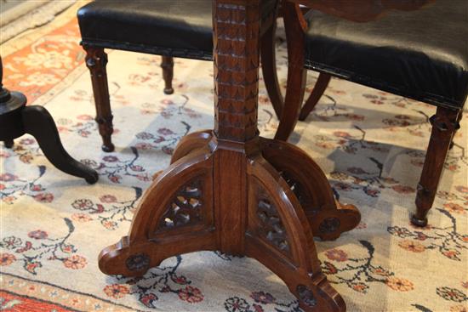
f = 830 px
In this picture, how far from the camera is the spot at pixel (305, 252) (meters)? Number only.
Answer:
2.07
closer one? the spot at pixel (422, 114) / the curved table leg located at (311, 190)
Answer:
curved table leg located at (311, 190)
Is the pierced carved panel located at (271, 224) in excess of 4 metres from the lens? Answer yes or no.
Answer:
no
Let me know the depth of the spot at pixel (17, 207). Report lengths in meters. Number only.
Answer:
2.45
